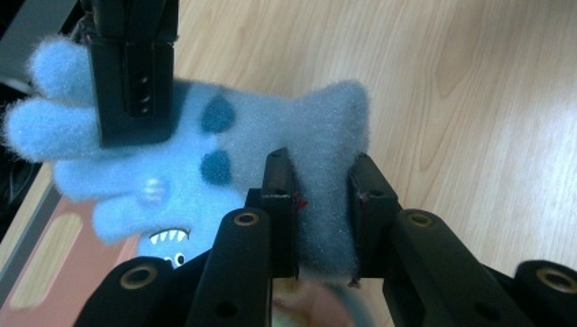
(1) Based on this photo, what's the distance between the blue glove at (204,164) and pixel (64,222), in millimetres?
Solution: ~210 millimetres
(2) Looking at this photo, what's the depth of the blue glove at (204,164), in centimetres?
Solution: ~11.8 centimetres
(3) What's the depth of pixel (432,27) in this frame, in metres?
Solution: ~0.245 metres
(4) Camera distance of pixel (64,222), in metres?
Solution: ~0.249 metres
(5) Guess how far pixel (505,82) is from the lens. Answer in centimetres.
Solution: ~20.9 centimetres
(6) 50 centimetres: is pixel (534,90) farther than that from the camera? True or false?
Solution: false
